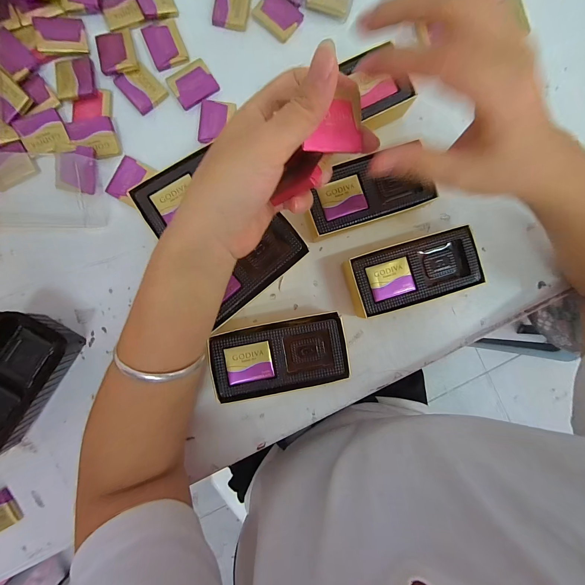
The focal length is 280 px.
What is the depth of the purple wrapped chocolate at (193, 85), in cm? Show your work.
Edge pixels: (175, 97), (211, 73)
True span ~ 4.0 cm
Apparent span = sqrt((211 - 175)**2 + (97 - 73)**2) = 43 px
Distance = focal length * true span / apparent span = 280 * 4.0 / 43 = 26.0 cm
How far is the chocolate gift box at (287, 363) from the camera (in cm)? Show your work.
Edge pixels: (210, 370), (346, 345)
True span ~ 12.5 cm
Apparent span = sqrt((346 - 210)**2 + (370 - 345)**2) = 138 px
Distance = focal length * true span / apparent span = 280 * 12.5 / 138 = 25.4 cm
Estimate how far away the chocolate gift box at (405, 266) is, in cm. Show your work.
Edge pixels: (349, 290), (478, 253)
True span ~ 12.5 cm
Apparent span = sqrt((478 - 349)**2 + (290 - 253)**2) = 134 px
Distance = focal length * true span / apparent span = 280 * 12.5 / 134 = 26.1 cm
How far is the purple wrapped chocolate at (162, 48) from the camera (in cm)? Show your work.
Edge pixels: (156, 22), (174, 67)
True span ~ 4.5 cm
Apparent span = sqrt((174 - 156)**2 + (67 - 22)**2) = 48 px
Distance = focal length * true span / apparent span = 280 * 4.5 / 48 = 26.2 cm
